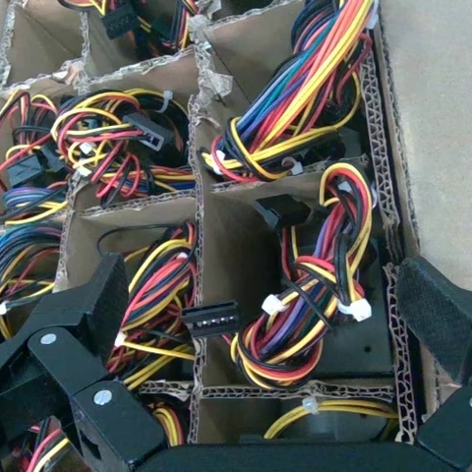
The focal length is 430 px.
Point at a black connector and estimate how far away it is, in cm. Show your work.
Location: (211, 319)
Endpoints: (184, 324), (239, 316)
Apparent span = √((239 - 184)² + (324 - 316)²) = 56 px
Physical span ≈ 2.2 cm
Distance = focal length × physical span / apparent span = 430 × 2.2 / 56 = 16.9 cm
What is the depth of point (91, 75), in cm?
26.2
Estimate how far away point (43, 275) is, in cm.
24.8
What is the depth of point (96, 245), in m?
0.237
